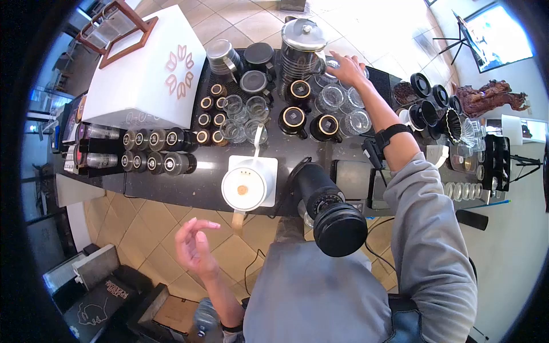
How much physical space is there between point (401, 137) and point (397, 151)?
0.093 feet

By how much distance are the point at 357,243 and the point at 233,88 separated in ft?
1.869

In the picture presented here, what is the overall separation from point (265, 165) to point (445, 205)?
447 mm

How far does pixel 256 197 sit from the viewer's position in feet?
1.225

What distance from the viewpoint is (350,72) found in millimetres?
386

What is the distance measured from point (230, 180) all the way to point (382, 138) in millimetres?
327

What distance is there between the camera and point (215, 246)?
1389 mm

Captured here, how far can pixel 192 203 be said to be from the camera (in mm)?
553

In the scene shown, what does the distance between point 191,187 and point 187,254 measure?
1.224 ft

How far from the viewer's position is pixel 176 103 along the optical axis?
39.1cm

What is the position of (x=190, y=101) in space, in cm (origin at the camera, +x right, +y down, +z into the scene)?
(-32.3, -23.4, 47.6)

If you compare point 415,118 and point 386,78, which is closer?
point 415,118

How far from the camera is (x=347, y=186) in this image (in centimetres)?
59.1

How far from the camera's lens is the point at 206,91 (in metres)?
0.524

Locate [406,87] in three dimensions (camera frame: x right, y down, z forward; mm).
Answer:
(499, -368, 562)

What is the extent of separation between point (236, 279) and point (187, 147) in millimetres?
1524

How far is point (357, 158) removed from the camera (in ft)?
1.918

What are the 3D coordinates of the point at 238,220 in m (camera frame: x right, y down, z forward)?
(-0.115, 0.105, 0.379)

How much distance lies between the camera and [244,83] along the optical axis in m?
0.443
